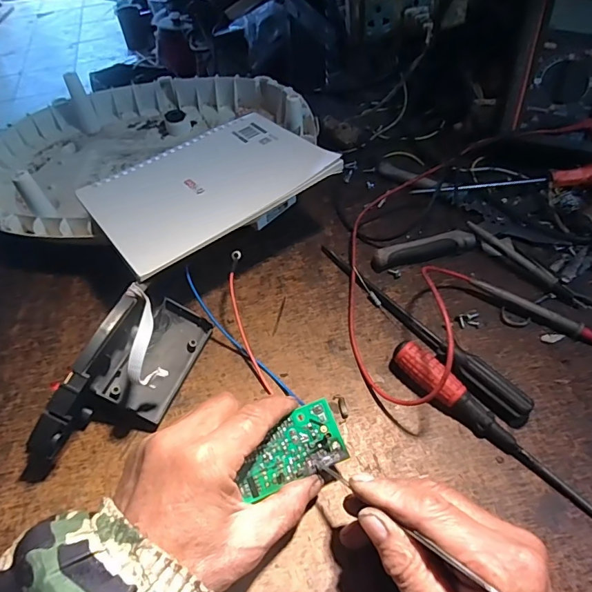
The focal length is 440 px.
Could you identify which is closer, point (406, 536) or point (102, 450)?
point (406, 536)

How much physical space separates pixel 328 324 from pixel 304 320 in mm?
21

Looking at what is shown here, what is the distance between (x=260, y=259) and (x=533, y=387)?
25.9cm

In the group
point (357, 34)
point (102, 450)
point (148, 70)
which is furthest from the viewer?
point (148, 70)

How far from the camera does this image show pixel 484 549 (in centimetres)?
20.7

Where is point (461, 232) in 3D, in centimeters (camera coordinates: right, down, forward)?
(15.9, -6.1, 42.8)

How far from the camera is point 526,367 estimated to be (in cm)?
35.8

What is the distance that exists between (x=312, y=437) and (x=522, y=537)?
0.426 ft

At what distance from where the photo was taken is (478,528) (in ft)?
0.704

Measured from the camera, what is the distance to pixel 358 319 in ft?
1.269

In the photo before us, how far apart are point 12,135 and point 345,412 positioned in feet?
1.564

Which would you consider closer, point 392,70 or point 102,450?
point 102,450

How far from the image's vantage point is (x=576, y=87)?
0.479 metres

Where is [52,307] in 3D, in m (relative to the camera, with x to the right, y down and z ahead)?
(-0.220, 0.010, 0.401)

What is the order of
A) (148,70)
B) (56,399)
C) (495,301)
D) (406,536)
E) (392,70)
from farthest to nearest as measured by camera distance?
1. (148,70)
2. (392,70)
3. (495,301)
4. (56,399)
5. (406,536)

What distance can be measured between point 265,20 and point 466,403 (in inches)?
72.00

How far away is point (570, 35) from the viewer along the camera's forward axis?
1.546ft

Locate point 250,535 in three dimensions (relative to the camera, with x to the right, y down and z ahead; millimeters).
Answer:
(-26, 135, 250)

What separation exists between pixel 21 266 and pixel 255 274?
22.8cm

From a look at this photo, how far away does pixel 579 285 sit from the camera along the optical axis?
1.359 ft

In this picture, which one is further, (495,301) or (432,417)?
(495,301)

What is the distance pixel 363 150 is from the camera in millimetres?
536

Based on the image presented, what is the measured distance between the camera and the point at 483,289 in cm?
39.3
